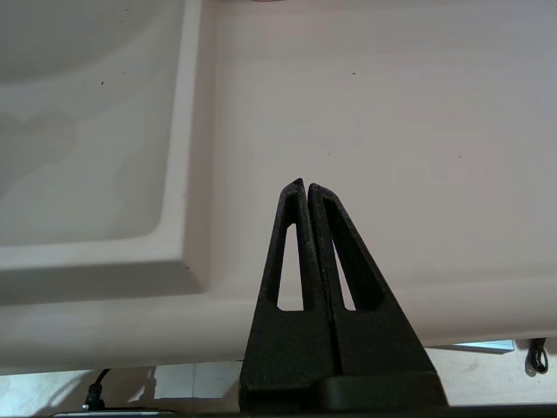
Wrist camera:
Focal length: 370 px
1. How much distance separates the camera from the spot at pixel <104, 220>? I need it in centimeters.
31.2 cm or so.
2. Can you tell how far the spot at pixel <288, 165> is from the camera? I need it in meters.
Its depth is about 0.299 m.
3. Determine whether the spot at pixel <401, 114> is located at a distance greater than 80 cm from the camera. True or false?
false
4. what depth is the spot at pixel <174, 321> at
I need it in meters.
Roughly 0.234 m from the viewpoint.
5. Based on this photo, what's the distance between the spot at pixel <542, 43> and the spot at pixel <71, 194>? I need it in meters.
Close to 0.467 m.
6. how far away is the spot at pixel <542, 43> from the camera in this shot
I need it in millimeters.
Estimated at 355 mm.
